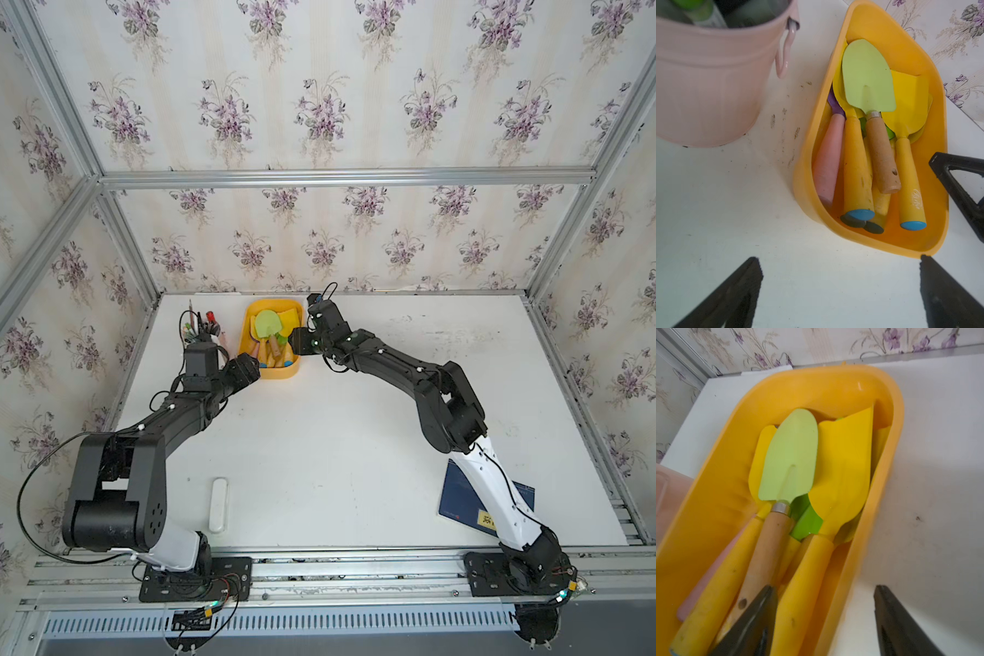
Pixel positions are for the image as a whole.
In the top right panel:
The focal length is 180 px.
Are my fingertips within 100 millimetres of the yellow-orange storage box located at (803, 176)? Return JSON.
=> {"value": true}
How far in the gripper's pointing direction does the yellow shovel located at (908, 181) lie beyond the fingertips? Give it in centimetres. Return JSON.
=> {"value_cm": 10.6}
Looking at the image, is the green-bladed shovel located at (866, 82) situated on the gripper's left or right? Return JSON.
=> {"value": "right"}
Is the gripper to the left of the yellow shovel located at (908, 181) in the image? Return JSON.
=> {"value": true}
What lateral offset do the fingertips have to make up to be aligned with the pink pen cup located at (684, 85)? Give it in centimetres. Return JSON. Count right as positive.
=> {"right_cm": -7.2}
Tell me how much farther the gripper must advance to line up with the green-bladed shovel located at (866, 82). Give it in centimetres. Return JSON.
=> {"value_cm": 18.8}
